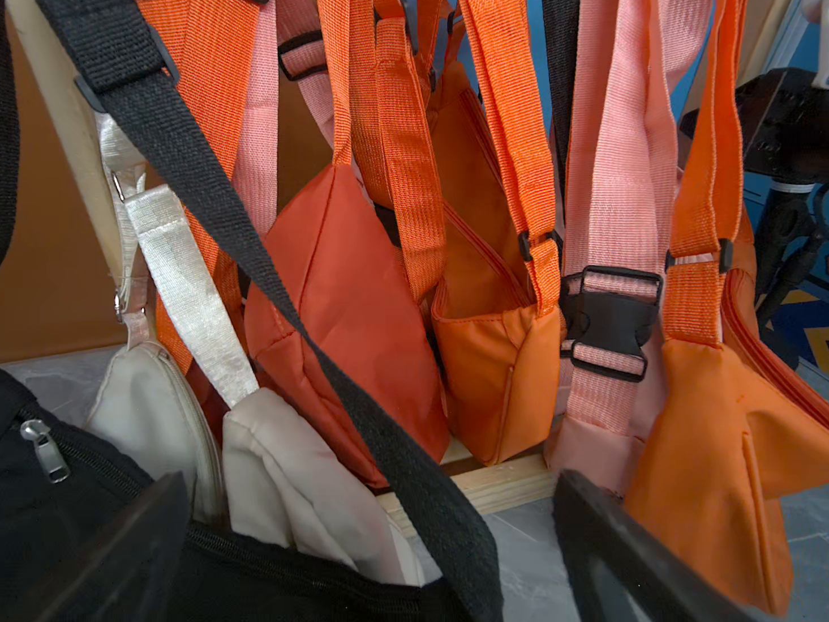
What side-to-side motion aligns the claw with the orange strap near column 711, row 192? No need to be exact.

right: 18cm

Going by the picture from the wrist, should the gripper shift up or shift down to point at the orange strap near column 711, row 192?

up

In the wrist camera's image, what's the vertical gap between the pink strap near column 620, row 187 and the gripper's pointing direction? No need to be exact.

up: 3cm

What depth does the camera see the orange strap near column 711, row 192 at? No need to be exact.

20cm

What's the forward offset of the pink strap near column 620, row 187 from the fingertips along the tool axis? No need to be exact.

15cm

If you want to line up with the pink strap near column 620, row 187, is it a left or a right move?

right

